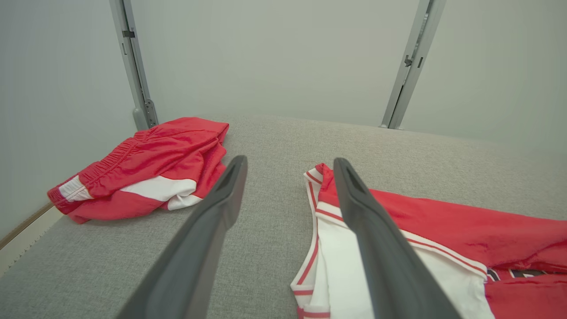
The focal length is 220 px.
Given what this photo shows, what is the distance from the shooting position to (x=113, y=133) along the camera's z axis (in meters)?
0.69

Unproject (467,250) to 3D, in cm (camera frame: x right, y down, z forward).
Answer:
(17.9, 9.5, 20.1)

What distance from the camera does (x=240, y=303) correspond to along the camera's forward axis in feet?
0.61

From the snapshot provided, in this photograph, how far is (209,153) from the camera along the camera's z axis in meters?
0.32

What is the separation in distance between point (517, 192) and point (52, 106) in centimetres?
95.9

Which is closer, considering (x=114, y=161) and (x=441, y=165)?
(x=114, y=161)

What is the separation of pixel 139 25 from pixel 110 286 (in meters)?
0.90

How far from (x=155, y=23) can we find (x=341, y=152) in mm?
822

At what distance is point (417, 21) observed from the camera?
685 mm

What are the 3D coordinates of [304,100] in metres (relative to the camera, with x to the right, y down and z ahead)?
(0.089, -0.208, 0.857)

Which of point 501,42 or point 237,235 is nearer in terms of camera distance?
point 237,235

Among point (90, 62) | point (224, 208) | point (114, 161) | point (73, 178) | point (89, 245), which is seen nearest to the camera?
point (224, 208)

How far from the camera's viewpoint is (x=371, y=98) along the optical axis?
827mm

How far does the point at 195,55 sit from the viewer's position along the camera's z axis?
0.81 metres

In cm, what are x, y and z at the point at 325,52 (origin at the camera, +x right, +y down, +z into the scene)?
(15.3, -35.6, 75.9)

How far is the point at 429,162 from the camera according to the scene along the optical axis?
0.37 meters

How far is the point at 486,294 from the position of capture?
0.602 ft

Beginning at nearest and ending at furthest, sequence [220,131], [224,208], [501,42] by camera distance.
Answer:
[224,208], [220,131], [501,42]

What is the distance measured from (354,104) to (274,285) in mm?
776

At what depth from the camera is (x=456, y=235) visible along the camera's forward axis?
0.712ft

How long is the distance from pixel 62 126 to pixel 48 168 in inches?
4.34

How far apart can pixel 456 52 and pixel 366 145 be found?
2.039 ft

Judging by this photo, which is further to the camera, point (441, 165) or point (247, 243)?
point (441, 165)
